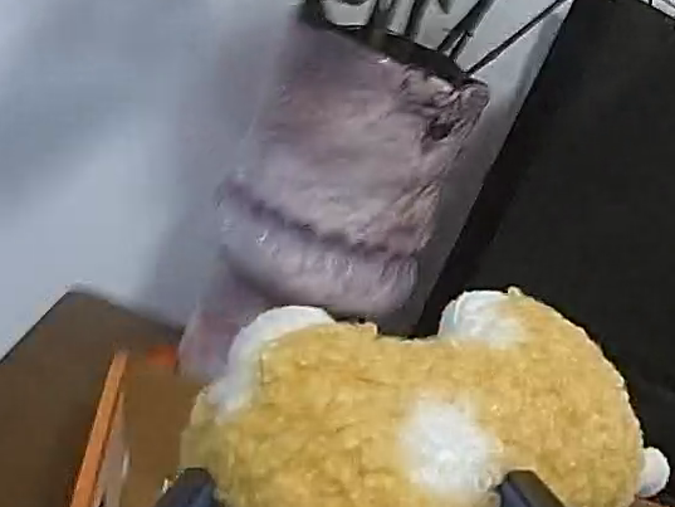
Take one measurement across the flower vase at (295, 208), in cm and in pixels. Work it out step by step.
Real size ~ 11.8 cm
Edge pixels: (224, 181), (417, 256)
Apparent size = sqrt((417 - 224)**2 + (256 - 181)**2) = 207 px
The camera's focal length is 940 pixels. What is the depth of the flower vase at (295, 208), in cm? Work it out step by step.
Depth = focal length * real size / apparent size = 940 * 11.8 / 207 = 53.6 cm
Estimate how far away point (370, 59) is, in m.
0.479
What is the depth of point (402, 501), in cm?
13.6
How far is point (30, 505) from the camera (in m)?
0.419
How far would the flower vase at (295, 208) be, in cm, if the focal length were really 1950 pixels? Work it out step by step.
Depth = focal length * real size / apparent size = 1950 * 11.8 / 207 = 111.2 cm
